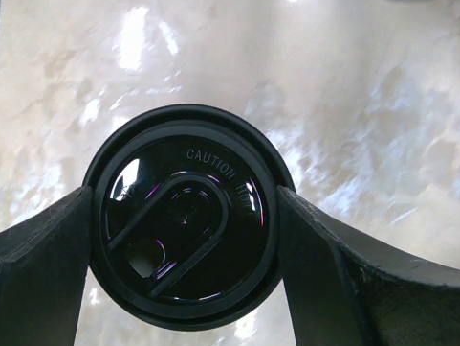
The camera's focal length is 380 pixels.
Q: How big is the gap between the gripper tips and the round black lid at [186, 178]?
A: 1.5 centimetres
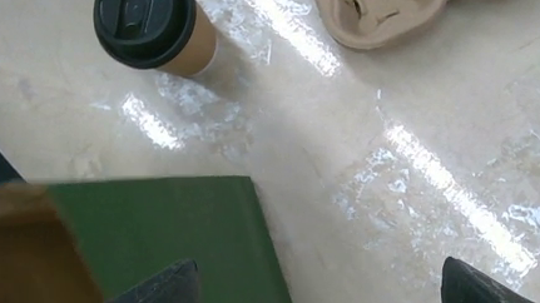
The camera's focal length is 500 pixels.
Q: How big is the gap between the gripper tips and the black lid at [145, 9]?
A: 32.7 centimetres
